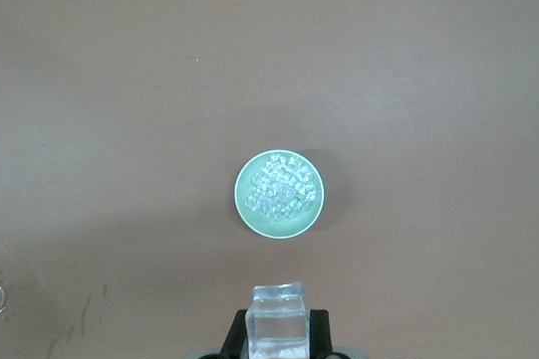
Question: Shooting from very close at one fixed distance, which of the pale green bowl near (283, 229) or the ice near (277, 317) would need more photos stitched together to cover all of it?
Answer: the pale green bowl

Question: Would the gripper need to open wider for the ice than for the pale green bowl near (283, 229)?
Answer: no

